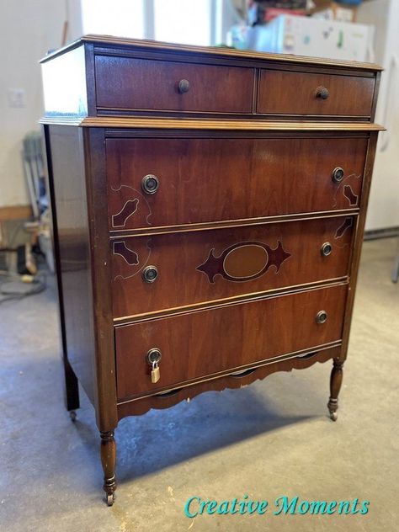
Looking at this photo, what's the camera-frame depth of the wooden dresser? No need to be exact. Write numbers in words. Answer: One hundred seventy-nine centimetres.
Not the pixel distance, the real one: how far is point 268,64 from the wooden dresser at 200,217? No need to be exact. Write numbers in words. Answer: Forty-two centimetres.
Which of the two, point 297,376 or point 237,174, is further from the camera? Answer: Point 297,376.
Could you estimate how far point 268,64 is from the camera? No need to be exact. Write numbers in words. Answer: One hundred seventy-six centimetres.
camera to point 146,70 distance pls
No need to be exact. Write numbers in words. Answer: One hundred sixty-three centimetres.
